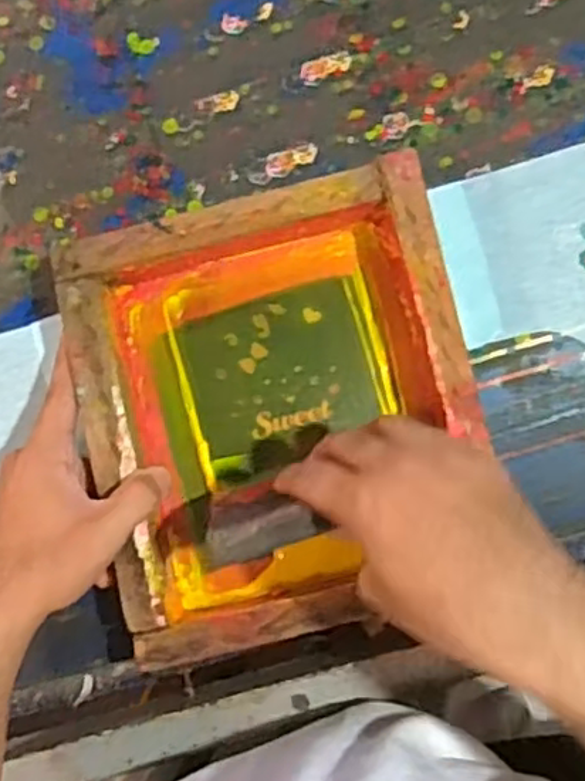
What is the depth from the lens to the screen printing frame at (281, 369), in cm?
48.7
